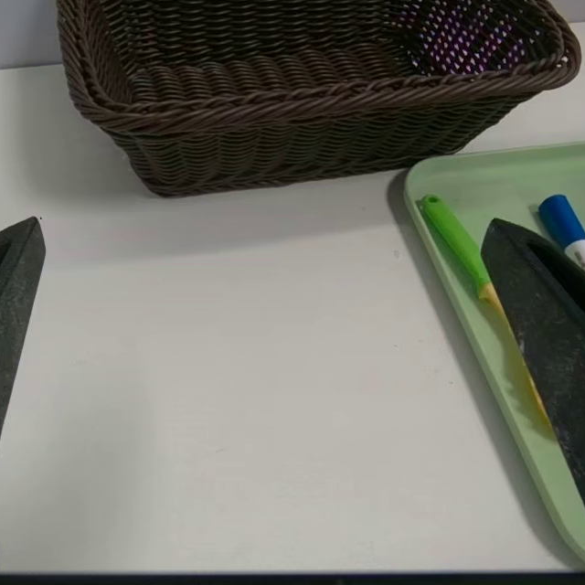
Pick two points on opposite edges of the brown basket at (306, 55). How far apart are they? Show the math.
True size ≈ 29.0 cm
Opposite edges: (62, 61), (580, 61)
Size in pixels = 580 - 62 = 518 px
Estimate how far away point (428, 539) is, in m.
0.28
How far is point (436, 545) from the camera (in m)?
0.27
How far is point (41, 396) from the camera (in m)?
0.32
